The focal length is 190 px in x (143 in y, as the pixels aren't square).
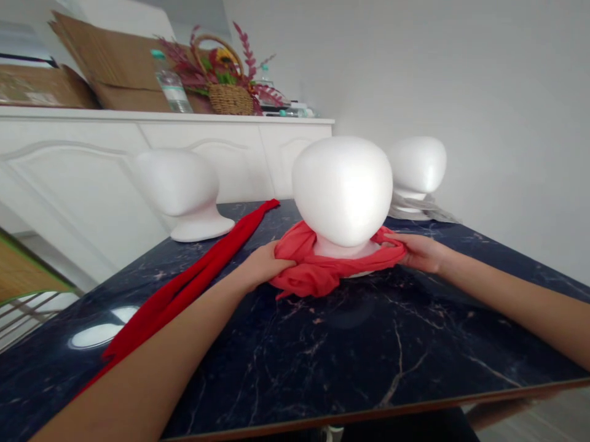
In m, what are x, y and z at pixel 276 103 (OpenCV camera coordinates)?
(-0.071, -0.663, 0.878)

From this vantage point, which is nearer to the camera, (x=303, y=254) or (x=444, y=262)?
(x=444, y=262)

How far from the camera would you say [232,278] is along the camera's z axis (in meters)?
0.257

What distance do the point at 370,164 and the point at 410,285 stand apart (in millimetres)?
256

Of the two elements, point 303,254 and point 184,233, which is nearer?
point 303,254

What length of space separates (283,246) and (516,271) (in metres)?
0.407

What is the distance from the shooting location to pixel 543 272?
0.876ft

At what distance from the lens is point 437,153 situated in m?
0.454

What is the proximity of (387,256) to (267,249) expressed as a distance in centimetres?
19.6

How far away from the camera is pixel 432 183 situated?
47.8cm

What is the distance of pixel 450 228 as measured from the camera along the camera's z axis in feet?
1.501

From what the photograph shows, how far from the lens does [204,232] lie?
1.771 ft

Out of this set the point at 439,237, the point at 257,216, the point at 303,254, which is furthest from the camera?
the point at 257,216

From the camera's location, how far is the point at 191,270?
39.4cm

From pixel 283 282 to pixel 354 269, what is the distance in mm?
113

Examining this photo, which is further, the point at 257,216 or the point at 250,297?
the point at 257,216

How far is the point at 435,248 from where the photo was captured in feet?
0.803

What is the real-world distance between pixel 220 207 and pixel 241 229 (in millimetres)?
371

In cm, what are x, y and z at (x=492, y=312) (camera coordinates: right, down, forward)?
(26.3, 16.2, 21.5)

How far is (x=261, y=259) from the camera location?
29.8cm

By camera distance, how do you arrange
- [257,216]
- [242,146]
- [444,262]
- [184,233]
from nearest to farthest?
[444,262]
[184,233]
[257,216]
[242,146]

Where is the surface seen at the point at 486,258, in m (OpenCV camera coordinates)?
(0.368, 0.095, 0.318)

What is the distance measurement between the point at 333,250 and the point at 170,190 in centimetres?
38.6
